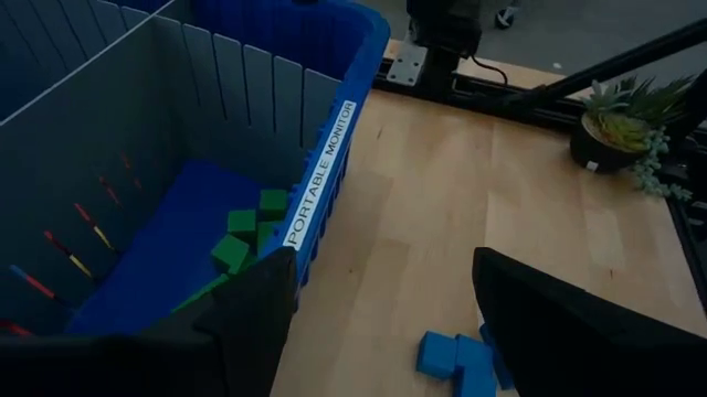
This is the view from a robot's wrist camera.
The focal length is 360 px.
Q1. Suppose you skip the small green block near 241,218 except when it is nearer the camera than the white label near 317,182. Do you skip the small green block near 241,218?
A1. Yes.

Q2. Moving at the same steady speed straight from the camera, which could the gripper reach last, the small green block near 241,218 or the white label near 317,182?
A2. The small green block.

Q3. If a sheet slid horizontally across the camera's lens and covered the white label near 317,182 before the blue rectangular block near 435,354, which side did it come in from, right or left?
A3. Left.

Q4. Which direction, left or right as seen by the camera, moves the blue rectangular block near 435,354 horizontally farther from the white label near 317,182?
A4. Right.

